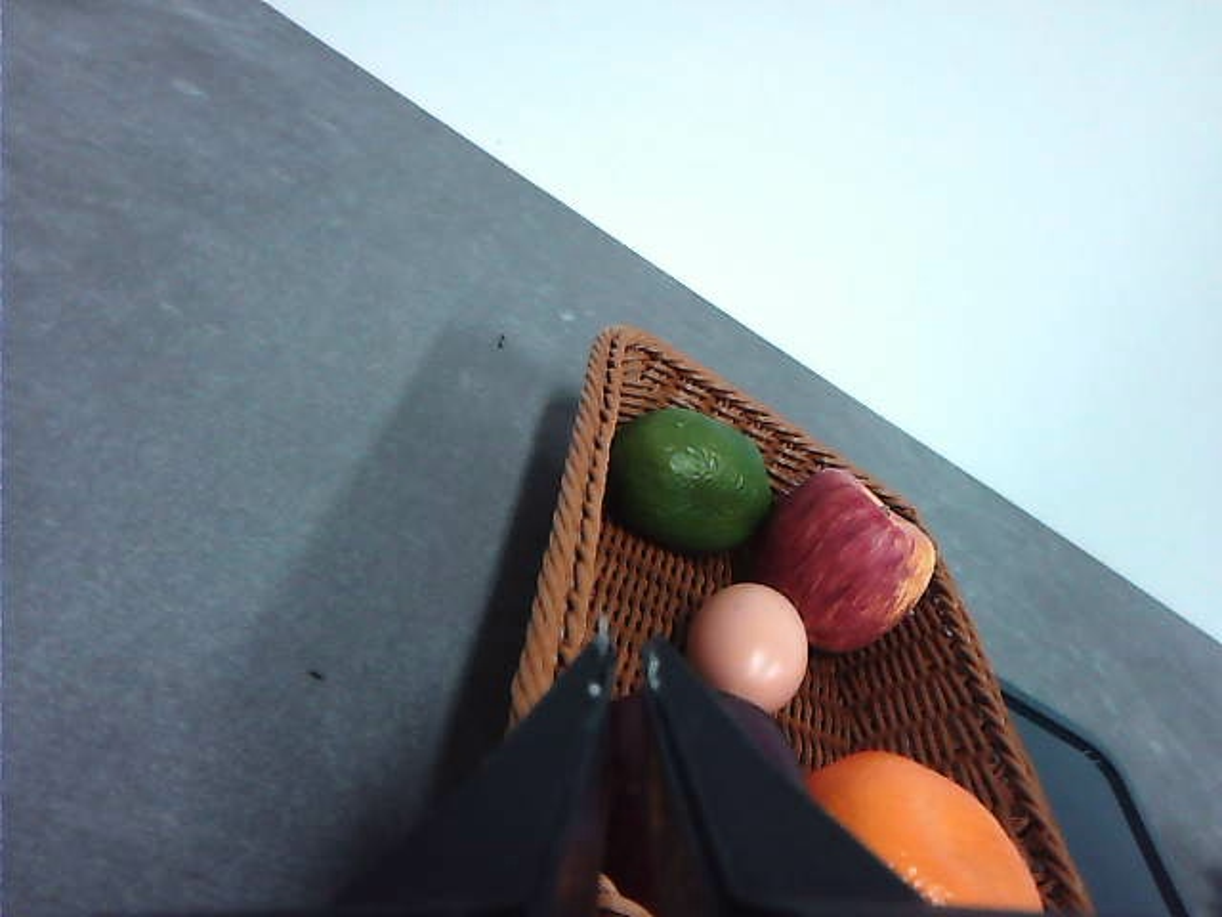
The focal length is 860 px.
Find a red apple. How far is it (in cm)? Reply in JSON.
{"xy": [846, 558], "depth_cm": 35.1}
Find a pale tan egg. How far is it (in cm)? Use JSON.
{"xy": [745, 646], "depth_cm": 29.6}
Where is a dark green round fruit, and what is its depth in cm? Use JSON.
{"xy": [690, 478], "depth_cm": 34.8}
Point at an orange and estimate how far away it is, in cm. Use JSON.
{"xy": [919, 830], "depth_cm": 23.6}
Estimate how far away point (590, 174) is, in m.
0.71
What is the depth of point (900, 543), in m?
0.35
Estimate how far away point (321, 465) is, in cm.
31.0
